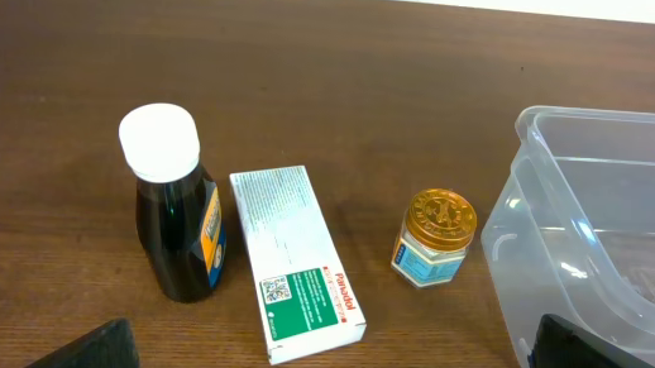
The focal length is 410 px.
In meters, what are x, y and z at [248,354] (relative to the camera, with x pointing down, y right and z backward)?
(0.091, -0.042, -0.217)

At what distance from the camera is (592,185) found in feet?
0.854

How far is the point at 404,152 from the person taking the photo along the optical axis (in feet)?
1.131

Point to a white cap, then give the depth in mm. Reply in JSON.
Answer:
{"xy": [161, 142], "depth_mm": 172}

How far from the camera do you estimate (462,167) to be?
338 mm

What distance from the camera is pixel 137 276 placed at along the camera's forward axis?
244 millimetres

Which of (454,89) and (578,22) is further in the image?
(578,22)

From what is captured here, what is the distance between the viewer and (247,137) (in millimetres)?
341

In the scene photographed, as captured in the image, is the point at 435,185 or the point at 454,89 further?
the point at 454,89

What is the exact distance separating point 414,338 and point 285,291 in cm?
8.0

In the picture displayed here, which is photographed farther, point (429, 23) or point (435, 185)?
point (429, 23)

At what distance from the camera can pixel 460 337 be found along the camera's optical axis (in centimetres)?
23.3

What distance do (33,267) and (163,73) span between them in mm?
219

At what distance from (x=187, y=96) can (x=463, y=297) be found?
286mm

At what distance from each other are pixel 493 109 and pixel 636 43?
0.321 m

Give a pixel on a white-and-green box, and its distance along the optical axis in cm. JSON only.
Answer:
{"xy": [296, 266], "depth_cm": 22.5}

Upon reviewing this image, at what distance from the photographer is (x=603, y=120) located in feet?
0.743

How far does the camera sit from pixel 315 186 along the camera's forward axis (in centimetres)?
30.8

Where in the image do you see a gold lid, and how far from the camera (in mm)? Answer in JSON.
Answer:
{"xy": [435, 237], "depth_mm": 223}

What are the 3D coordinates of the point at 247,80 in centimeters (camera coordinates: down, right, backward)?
(-10.0, -7.7, -40.1)
